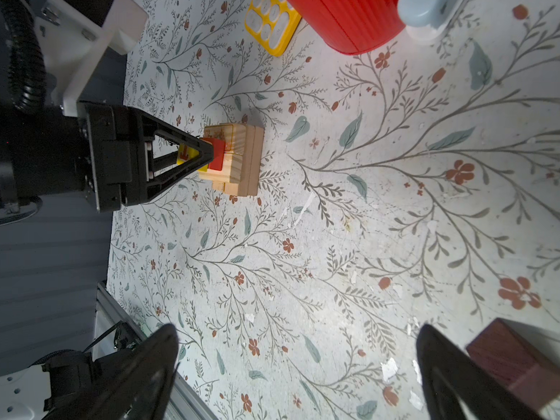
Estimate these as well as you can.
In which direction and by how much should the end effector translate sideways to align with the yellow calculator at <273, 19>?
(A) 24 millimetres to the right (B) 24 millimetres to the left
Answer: B
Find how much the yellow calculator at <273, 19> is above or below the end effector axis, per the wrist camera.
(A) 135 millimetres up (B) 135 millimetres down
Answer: A
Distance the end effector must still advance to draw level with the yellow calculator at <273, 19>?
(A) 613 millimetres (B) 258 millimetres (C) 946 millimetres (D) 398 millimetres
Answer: B
